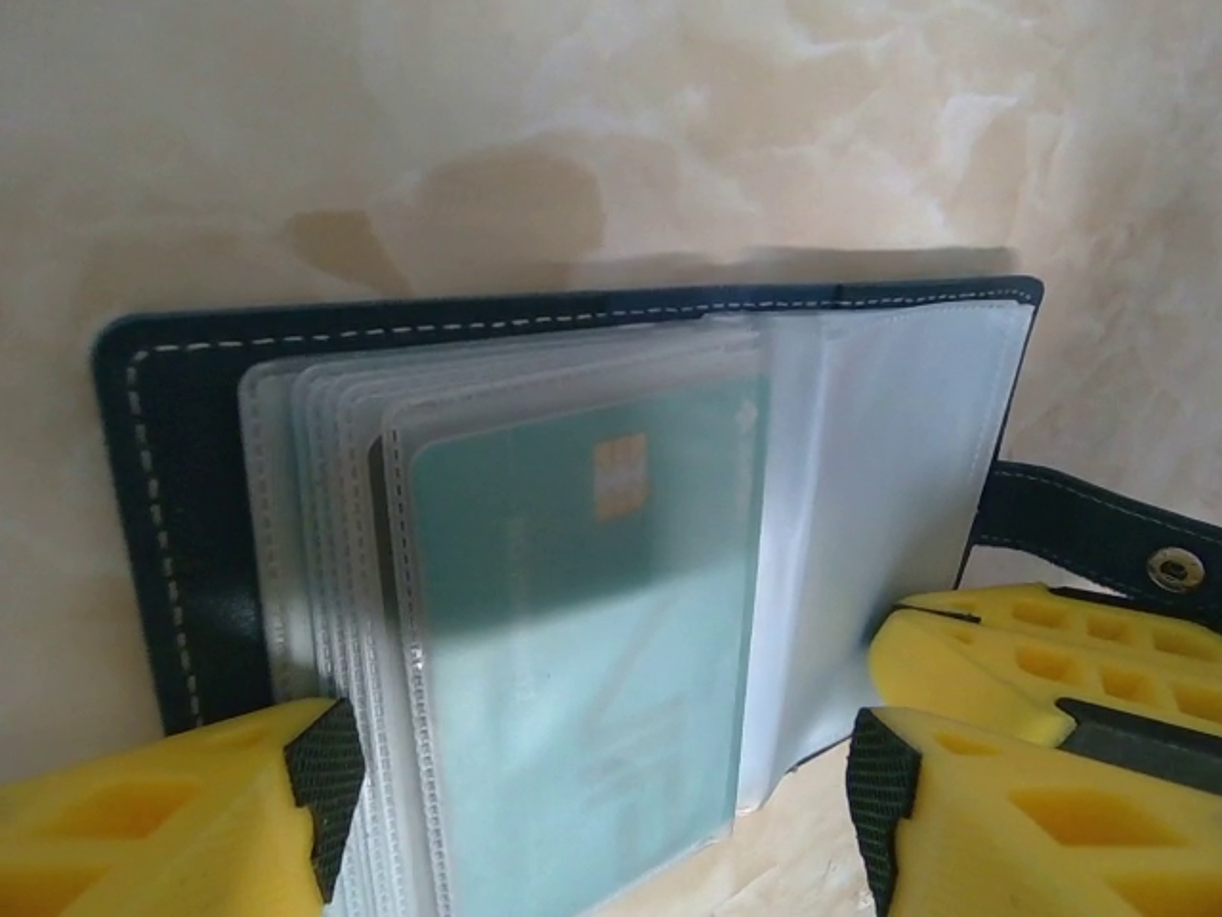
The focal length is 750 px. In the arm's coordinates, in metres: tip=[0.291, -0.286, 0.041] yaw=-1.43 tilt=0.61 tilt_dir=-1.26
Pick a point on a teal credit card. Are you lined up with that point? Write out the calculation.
Teal credit card: at (573, 612)
Spot straight below the gripper: (555, 688)
Gap right in the picture ≈ 0.003 m
Gap up in the picture ≈ 0.012 m
Picture right, in the arm's axes = (cos(yaw), sin(yaw)) = (cos(-1.43), sin(-1.43)) = (0.140, -0.990)
Picture up, in the arm's axes = (-sin(yaw), cos(yaw)) = (0.990, 0.140)
Move = gap right * picture right + gap up * picture up = 0.003 * (0.140, -0.990) + 0.012 * (0.990, 0.140) = (0.012, -0.001) m
New position = tip + move = (0.291, -0.286) + (0.012, -0.001) = (0.303, -0.287) m
Distance to move = sqrt(0.012^2 + (-0.001)^2) = 0.012 m
Lined up (within 0.02 m)? 0.012 < 0.02, so yes
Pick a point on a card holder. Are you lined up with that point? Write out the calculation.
Card holder: at (168, 516)
Spot straight below the gripper: (555, 688)
Gap right in the picture ≈ -0.041 m
Gap up in the picture ≈ 0.032 m
Picture right, in the arm's axes = (cos(yaw), sin(yaw)) = (cos(-1.43), sin(-1.43)) = (0.140, -0.990)
Picture up, in the arm's axes = (-sin(yaw), cos(yaw)) = (0.990, 0.140)
Move = gap right * picture right + gap up * picture up = -0.041 * (0.140, -0.990) + 0.032 * (0.990, 0.140) = (0.026, 0.045) m
New position = tip + move = (0.291, -0.286) + (0.026, 0.045) = (0.317, -0.241) m
Distance to move = sqrt(0.026^2 + 0.045^2) = 0.052 m
Lined up (within 0.02 m)? 0.052 >= 0.02, so no
